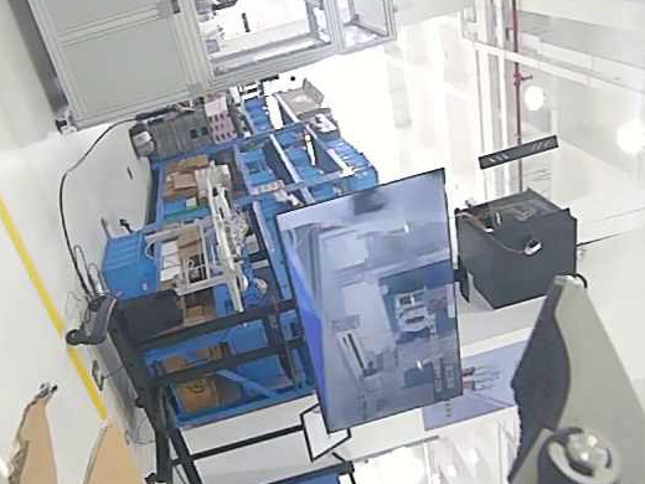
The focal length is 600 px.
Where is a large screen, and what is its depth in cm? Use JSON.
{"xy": [376, 302], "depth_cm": 295.3}
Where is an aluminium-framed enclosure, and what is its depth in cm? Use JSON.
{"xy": [109, 17], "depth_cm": 304.1}
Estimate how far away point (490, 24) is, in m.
6.679
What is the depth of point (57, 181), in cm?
298.8
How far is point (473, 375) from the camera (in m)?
3.705
